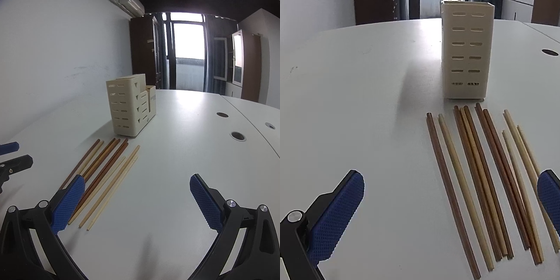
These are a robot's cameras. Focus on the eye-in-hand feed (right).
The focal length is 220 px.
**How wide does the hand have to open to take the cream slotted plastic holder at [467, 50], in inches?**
roughly 2.9 inches

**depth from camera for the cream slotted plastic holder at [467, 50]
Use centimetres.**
Approximately 31.3 centimetres.

